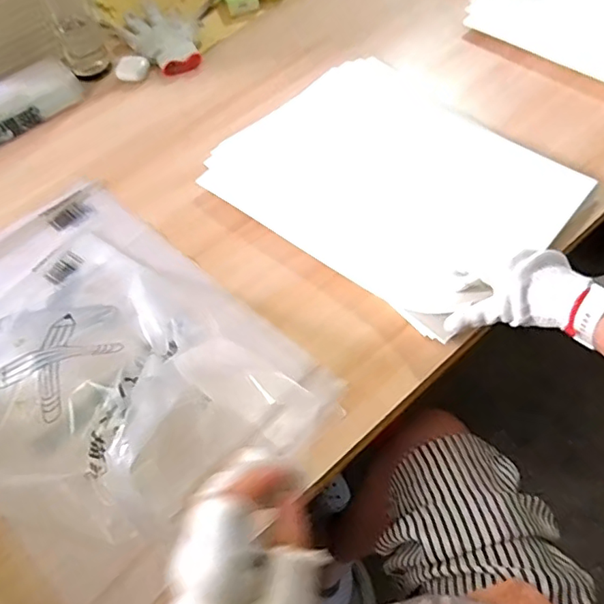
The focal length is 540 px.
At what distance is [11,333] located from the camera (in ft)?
2.056

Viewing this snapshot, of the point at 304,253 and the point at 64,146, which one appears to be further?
the point at 64,146

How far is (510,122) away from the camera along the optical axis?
77.3 cm

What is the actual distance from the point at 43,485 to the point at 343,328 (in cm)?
33.5

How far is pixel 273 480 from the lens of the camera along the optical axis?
279 mm

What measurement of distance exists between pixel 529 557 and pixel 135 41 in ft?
3.206

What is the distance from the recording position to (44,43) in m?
0.866

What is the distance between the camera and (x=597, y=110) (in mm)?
777

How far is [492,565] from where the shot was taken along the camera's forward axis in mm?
505

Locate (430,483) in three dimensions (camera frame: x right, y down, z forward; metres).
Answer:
(0.138, 0.195, 0.578)

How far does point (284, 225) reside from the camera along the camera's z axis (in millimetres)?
690

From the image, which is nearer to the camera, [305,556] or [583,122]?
[305,556]

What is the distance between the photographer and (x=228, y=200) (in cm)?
71.8

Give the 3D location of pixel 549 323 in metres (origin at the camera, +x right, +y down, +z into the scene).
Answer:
(0.225, 0.020, 0.488)

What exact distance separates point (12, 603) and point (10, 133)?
67.9 cm

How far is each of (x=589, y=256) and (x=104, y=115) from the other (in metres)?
1.409

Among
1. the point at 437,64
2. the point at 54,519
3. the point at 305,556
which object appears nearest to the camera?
the point at 305,556

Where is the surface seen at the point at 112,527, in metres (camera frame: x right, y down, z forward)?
(-0.159, 0.190, 0.452)

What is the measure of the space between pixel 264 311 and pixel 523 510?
1.163 feet

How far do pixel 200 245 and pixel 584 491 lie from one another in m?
1.102

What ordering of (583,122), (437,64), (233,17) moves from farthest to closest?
(233,17) > (437,64) > (583,122)

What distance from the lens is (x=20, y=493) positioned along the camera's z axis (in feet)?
1.585
